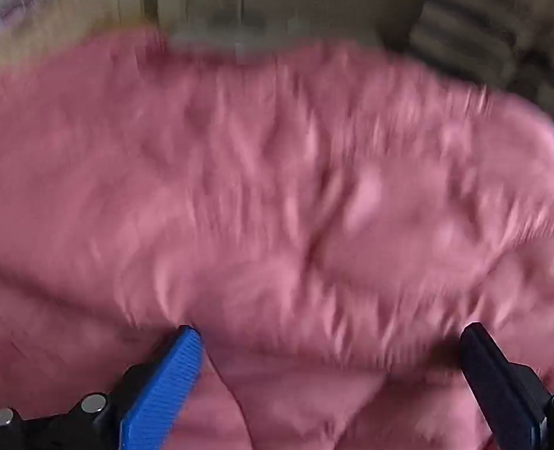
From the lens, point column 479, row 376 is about 8.4 centimetres away.
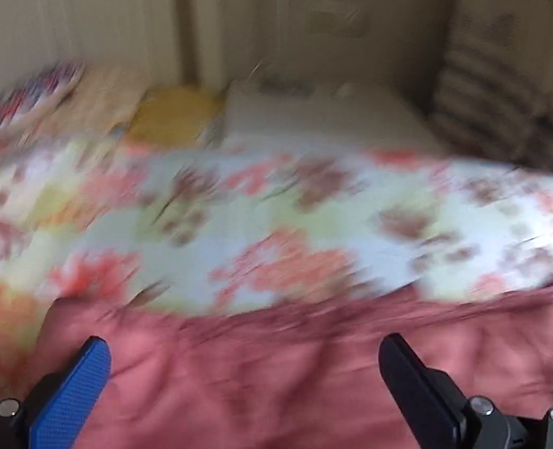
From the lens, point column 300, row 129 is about 68.4 centimetres away.
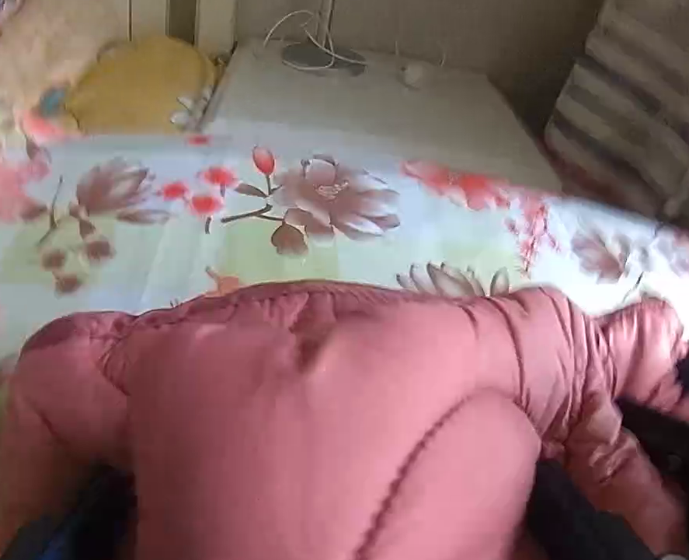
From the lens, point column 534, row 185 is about 64.5 centimetres away.
